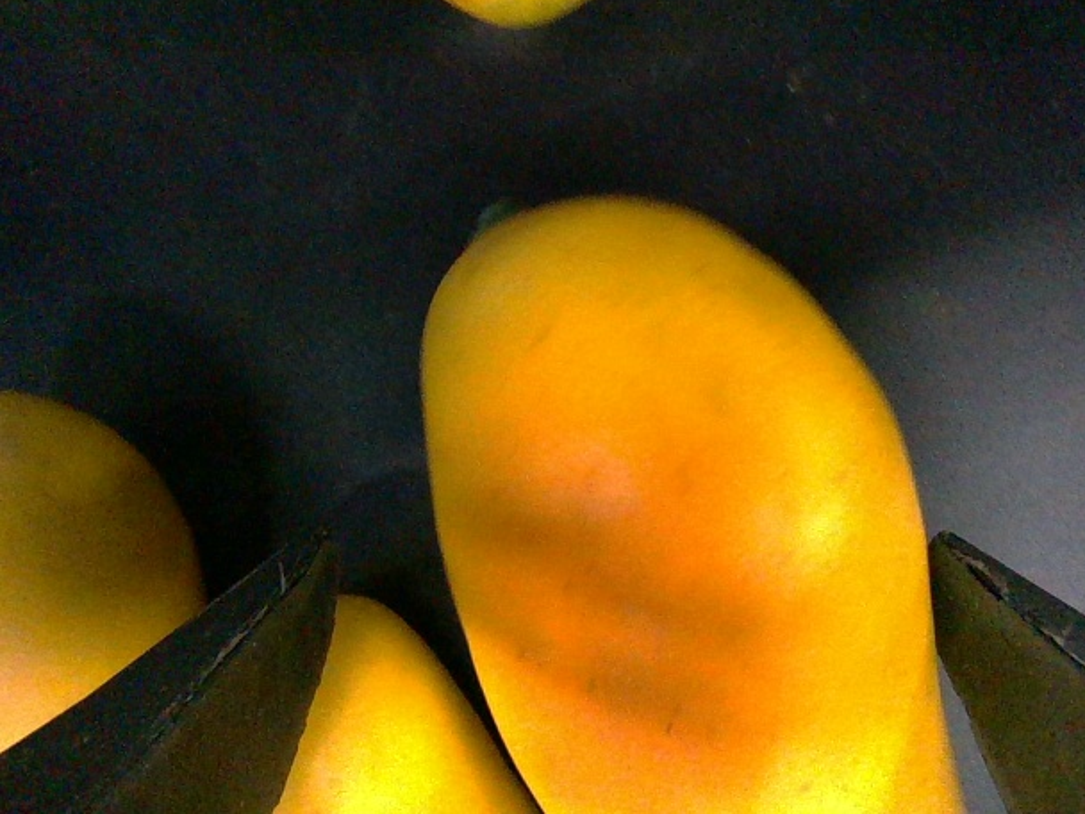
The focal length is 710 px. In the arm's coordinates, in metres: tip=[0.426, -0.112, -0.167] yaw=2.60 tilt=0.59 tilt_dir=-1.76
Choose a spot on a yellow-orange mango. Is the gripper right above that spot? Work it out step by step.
Yellow-orange mango: pixel (679, 531)
Where the gripper would land: (627, 553)
Gap right in the picture ≈ 0.008 m
Gap up in the picture ≈ 0.007 m
Picture right, in the arm's axes = (cos(yaw), sin(yaw)) = (cos(2.60), sin(2.60)) = (-0.857, 0.516)
Picture up, in the arm's axes = (-sin(yaw), cos(yaw)) = (-0.516, -0.857)
Move = gap right × picture right + gap up × picture up = 0.008 × (-0.857, 0.516) + 0.007 × (-0.516, -0.857) = (-0.010, -0.002) m
Target = tip + move = (0.426, -0.112) + (-0.010, -0.002) = (0.416, -0.114) m
Distance to move = √((-0.010)² + (-0.002)²) = 0.010 m
Lined up (within 0.02 m)? 0.010 < 0.02, so yes
